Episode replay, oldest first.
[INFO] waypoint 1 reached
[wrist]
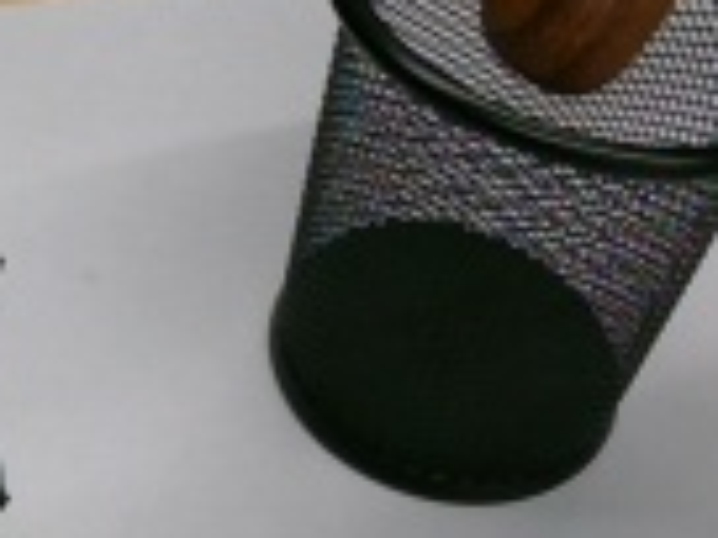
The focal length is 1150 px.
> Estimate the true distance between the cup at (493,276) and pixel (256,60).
~166 mm.
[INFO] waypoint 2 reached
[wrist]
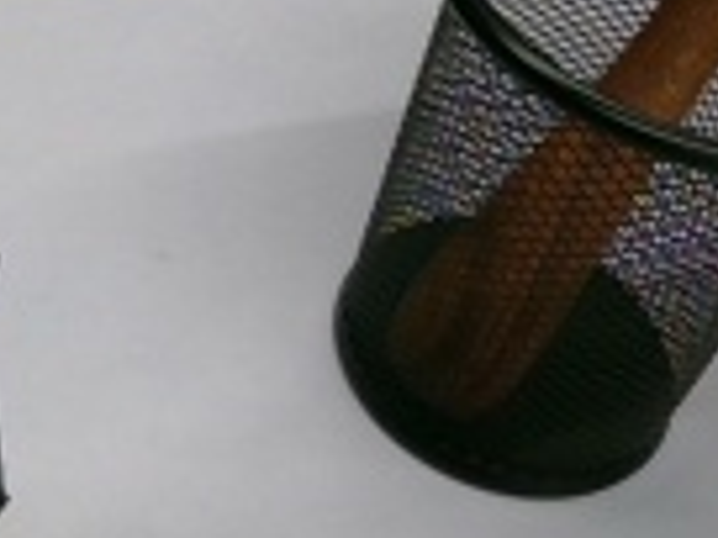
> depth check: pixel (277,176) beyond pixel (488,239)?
Yes.
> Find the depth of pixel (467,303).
~220 mm.
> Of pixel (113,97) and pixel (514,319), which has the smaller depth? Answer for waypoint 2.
Pixel (514,319).
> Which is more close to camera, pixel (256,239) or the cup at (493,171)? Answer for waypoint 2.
The cup at (493,171).
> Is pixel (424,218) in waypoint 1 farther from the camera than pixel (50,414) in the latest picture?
No.
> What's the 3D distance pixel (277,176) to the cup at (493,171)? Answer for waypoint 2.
~110 mm.
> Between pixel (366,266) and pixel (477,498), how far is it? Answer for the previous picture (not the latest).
~61 mm.
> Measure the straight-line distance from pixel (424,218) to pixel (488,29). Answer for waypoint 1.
~36 mm.
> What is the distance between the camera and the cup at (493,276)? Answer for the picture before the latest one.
~201 mm.
